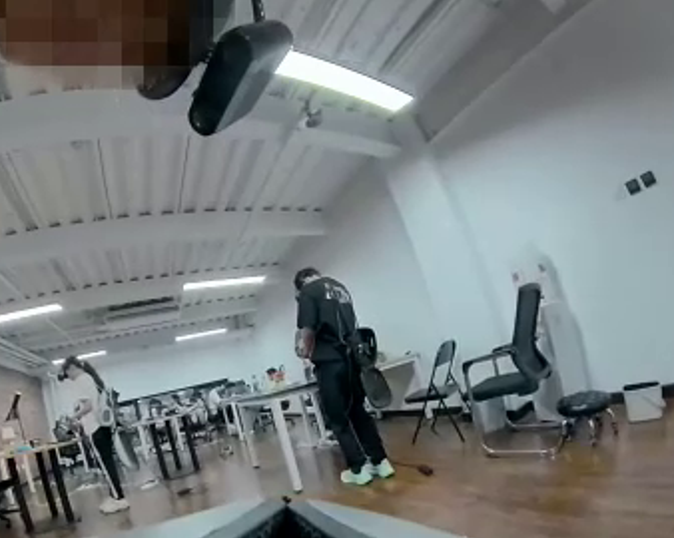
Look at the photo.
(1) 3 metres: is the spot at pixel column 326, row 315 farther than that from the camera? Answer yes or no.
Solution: no
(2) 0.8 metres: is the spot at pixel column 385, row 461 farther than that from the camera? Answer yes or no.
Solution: yes
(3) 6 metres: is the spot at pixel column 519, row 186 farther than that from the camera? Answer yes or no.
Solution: no
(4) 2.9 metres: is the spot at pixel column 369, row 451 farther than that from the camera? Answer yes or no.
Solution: no
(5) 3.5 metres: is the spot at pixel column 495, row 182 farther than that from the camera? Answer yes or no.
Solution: no
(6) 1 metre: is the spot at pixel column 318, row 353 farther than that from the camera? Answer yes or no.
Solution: yes
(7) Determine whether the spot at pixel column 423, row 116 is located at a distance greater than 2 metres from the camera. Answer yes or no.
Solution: yes
